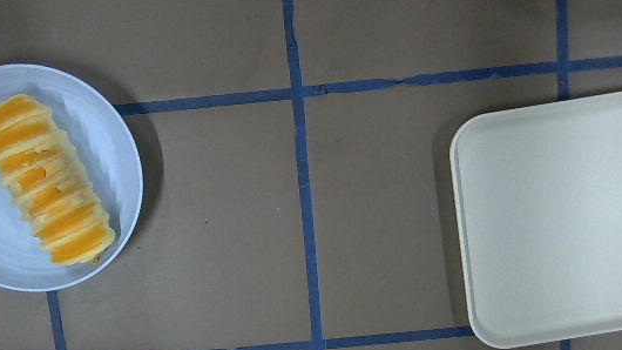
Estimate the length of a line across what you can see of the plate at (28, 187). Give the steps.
True size ≈ 20.0 cm
Endpoints: (28, 65), (28, 290)
Size in the image = 290 − 65 = 225 px
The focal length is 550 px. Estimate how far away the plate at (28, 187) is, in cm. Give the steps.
Distance = focal length × true size / size in the image = 550 × 20.0 / 225 = 48.9 cm
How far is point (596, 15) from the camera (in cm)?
48.0
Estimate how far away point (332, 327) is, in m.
0.523
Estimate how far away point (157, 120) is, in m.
0.494
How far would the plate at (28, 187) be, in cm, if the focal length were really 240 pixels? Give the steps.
Distance = focal length × true size / size in the image = 240 × 20.0 / 225 = 21.3 cm
